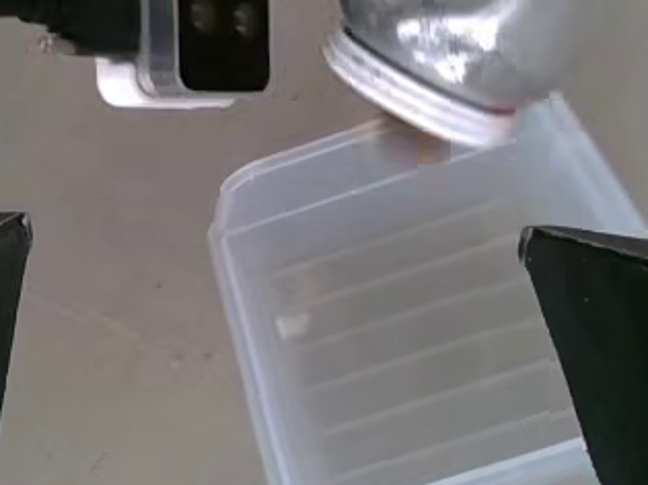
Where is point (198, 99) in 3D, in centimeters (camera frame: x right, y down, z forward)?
(-2.8, -3.2, 17.7)

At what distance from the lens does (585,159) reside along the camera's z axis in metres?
0.262

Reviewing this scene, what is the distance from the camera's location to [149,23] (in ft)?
0.540

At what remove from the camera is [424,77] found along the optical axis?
152mm

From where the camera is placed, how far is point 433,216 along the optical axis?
262 millimetres

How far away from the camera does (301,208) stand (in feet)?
0.882

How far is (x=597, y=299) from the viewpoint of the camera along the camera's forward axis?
0.304 feet

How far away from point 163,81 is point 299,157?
111mm

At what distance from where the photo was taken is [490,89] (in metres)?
0.152

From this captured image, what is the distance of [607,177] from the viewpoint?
0.846 ft

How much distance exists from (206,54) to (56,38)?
32mm

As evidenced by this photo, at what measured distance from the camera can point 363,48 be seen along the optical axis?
157 mm

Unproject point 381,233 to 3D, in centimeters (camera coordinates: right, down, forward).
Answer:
(1.8, -0.3, 26.2)

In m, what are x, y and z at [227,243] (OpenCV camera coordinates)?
(-0.032, 0.000, 0.268)

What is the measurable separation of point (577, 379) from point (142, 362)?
0.584 ft
